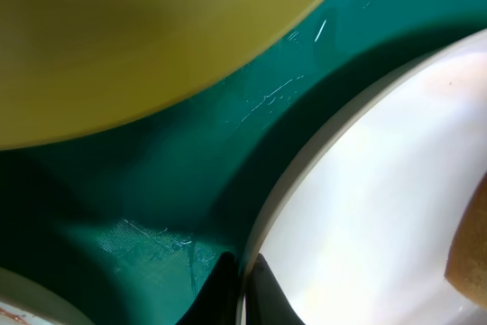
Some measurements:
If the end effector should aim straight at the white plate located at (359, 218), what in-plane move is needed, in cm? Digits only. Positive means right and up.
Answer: (4.6, 0.5)
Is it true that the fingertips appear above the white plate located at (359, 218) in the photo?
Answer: no
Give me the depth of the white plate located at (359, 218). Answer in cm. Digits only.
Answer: 11.1
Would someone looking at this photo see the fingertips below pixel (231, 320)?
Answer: no
